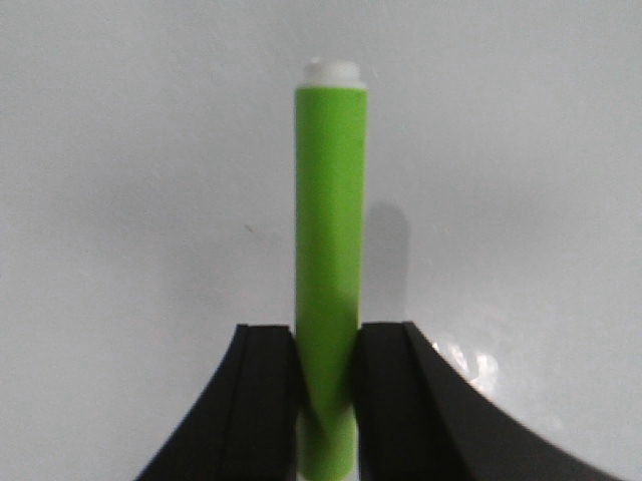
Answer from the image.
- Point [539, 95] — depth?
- 0.150 meters
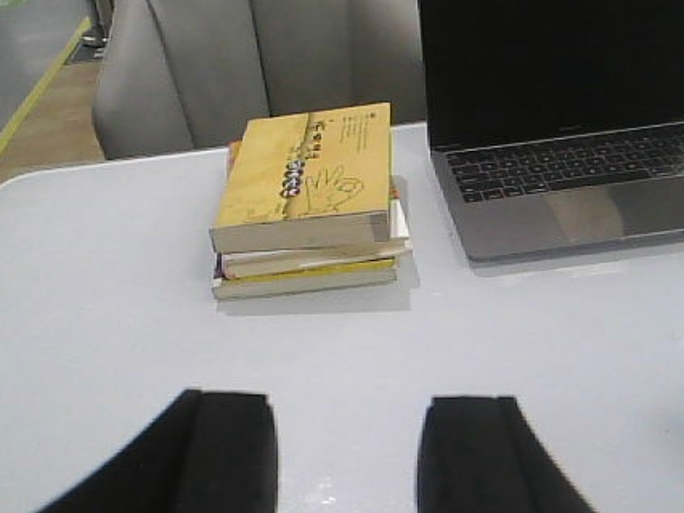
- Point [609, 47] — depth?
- 0.790 meters
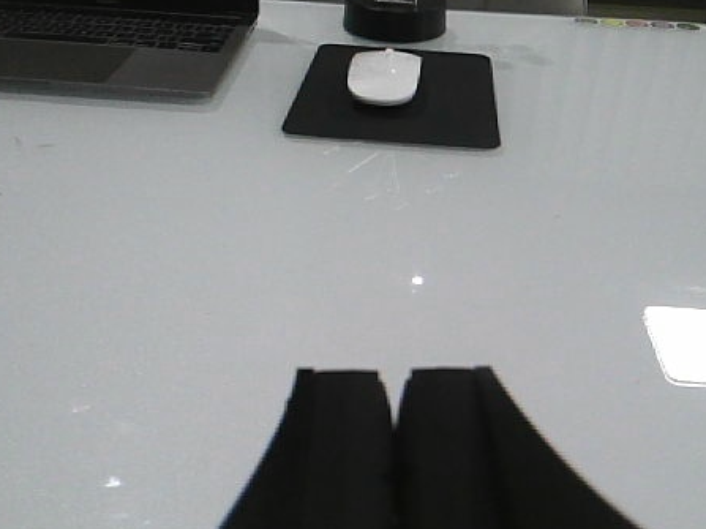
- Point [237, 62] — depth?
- 0.690 meters
